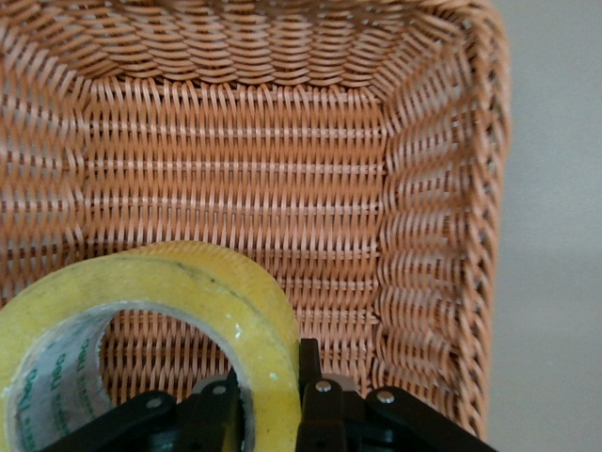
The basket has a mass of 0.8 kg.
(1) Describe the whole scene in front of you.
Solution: A brown woven wicker basket sits on a plain grey surface and is seen from above. A large roll of yellow tape is at the lower left, with one side of it between the black gripper fingers. Nothing else is visible inside the part of the basket in view.
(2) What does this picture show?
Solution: It shows a roll of yellow tape at a black gripper, above a brown wicker basket on a grey surface.
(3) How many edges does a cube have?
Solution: Twelve edges
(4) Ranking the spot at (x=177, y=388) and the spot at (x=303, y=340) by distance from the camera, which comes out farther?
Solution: the spot at (x=177, y=388)
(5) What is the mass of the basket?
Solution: 0.8 kg
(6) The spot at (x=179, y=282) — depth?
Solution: 0.106 metres
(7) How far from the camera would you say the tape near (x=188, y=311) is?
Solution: 0.107 metres
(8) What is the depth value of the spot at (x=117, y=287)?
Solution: 0.106 metres
